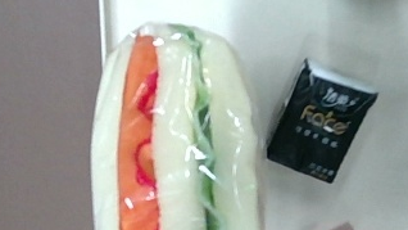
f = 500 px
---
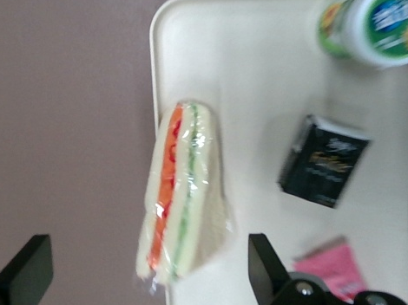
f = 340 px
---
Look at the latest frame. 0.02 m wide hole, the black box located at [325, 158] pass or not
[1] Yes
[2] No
[2] No

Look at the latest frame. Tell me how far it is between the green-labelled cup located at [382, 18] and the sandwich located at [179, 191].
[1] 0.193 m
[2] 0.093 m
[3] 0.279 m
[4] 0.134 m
[1] 0.193 m

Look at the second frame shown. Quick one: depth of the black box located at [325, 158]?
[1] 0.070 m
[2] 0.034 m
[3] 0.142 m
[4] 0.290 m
[4] 0.290 m

